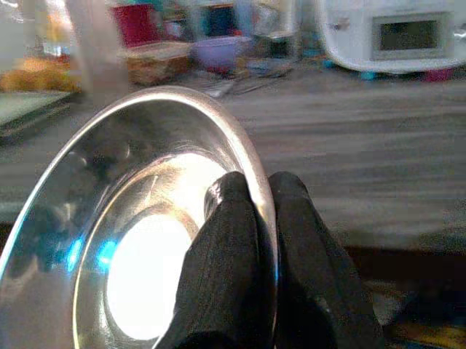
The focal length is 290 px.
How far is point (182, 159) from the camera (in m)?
0.149
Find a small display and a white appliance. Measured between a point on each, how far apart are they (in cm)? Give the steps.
Small display: at (403, 35), depth ≈ 48.2 cm
White appliance: at (369, 35), depth ≈ 49.9 cm
Gap across the image ≈ 4.9 cm
Depth gap = 49.9 − 48.2 = 1.7 cm
Distance = √(gap across the image² + depth gap²) = √(4.9² + 1.7²) = 5.2 cm
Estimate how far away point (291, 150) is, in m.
0.296
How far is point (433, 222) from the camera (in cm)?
19.7
